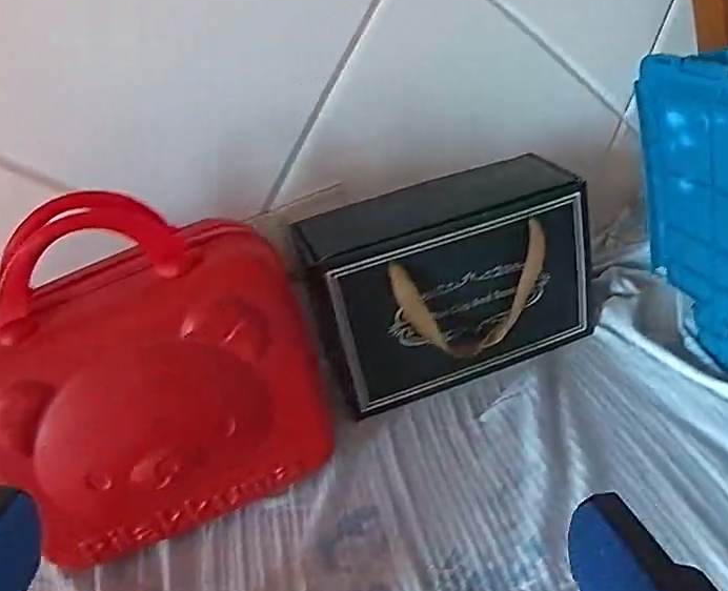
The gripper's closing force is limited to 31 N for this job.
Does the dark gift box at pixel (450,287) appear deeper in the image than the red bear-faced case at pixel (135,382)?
Yes
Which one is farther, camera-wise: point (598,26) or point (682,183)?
point (598,26)
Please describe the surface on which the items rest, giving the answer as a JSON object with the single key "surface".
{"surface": "wrinkled pale sheet"}
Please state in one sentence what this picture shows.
The picture shows a red case with a bear face, a dark box with a gold-coloured ribbon handle and part of a blue plastic object, arranged on a wrinkled pale covering near a white tiled wall.
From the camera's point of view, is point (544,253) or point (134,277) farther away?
point (544,253)
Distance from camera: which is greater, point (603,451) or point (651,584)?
point (603,451)
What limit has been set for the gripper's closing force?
31 N
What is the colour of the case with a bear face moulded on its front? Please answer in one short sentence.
The case is red.
